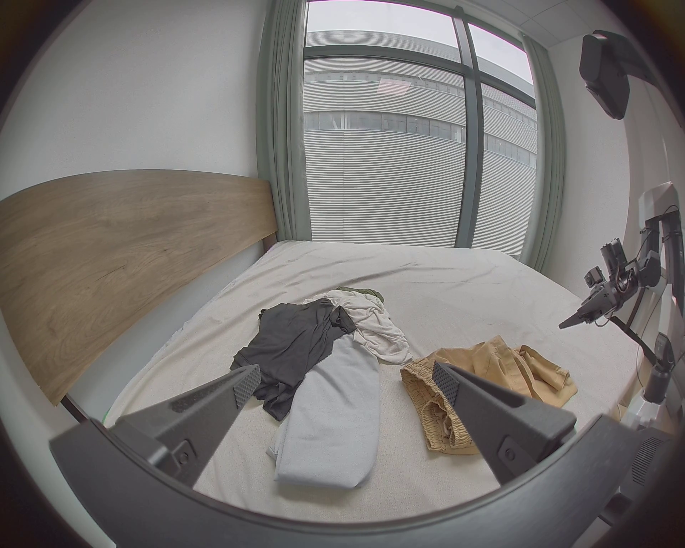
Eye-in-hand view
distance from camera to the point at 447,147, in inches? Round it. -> 48 in.
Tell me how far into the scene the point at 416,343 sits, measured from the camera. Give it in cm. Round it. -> That's 46 cm.
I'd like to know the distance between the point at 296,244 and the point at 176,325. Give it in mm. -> Close to 938 mm.
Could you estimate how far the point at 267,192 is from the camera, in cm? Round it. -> Around 119 cm.
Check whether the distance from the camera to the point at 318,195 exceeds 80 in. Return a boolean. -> False
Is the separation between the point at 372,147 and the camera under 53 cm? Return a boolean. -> False
